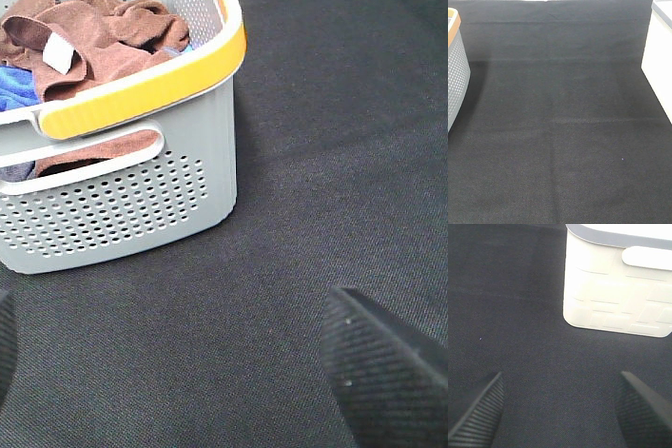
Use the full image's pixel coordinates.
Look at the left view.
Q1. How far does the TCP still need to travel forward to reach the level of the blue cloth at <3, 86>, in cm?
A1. 40.0 cm

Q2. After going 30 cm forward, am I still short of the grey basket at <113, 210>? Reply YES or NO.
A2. NO

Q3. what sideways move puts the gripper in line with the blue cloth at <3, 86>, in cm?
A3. 16.5 cm to the left

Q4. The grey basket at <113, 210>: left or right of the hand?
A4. Left

